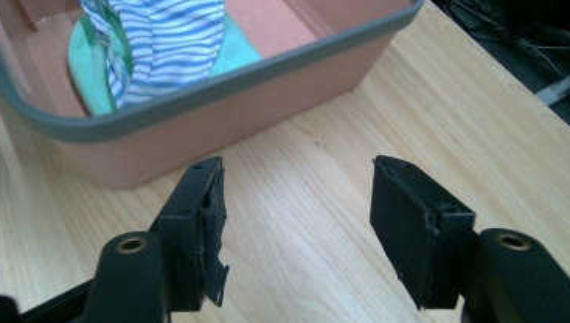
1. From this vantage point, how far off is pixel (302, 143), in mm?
approx. 268 millimetres
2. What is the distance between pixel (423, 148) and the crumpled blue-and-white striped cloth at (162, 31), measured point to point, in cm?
approx. 23.3 centimetres
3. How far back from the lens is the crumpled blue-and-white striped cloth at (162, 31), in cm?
approx. 25.3 centimetres
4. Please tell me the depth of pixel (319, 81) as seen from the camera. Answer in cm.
approx. 24.5 centimetres
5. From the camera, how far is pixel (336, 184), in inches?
approx. 10.1 inches
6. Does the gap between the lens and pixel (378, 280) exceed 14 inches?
no
